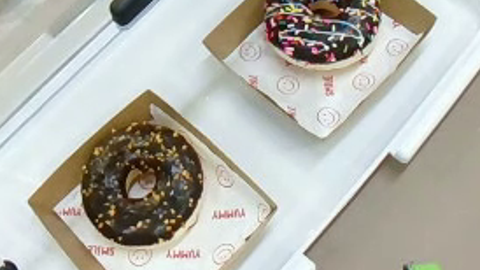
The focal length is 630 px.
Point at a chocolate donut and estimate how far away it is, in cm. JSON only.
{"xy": [146, 149], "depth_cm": 46.3}
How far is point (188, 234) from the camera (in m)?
0.453
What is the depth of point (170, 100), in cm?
51.0
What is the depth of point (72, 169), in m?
0.479
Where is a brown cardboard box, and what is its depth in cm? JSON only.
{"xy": [60, 184], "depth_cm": 47.6}
